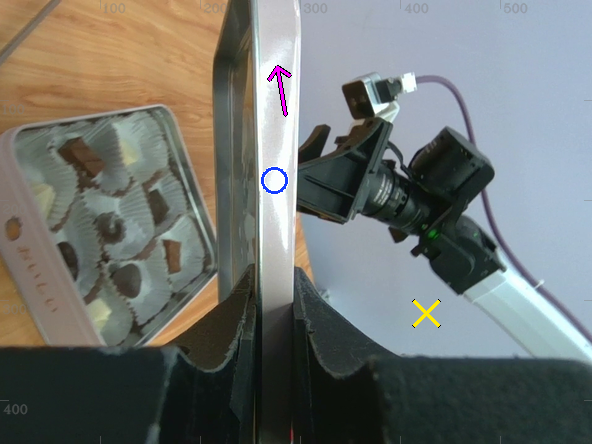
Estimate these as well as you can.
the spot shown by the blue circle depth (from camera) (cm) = 10.6
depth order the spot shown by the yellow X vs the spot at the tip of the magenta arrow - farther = spot shown by the yellow X
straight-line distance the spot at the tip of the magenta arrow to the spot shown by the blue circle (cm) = 2.9
